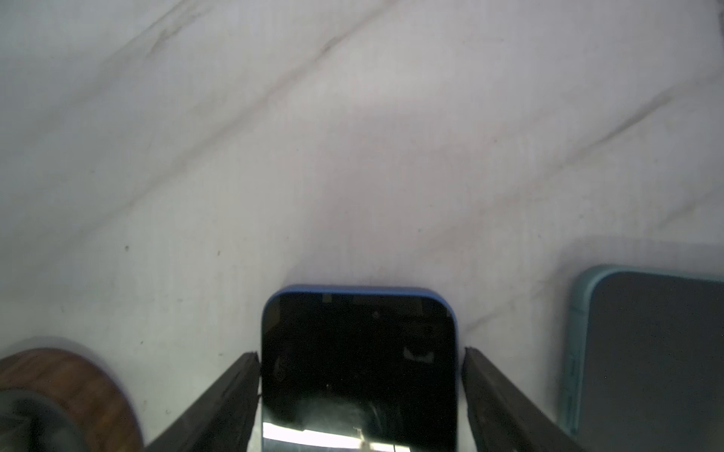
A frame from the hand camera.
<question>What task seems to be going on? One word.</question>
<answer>Grasping</answer>
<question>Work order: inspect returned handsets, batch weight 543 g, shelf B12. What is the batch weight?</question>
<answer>543 g</answer>
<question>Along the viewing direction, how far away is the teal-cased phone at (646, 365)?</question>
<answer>Approximately 3.4 in.</answer>
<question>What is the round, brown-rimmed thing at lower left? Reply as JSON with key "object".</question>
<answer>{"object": "unclear; a round item with a thick brown wood-look rim and a dark grey centre"}</answer>
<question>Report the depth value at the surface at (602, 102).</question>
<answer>Close to 3.7 in.</answer>
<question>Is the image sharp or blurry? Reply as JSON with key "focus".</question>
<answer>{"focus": "blurry"}</answer>
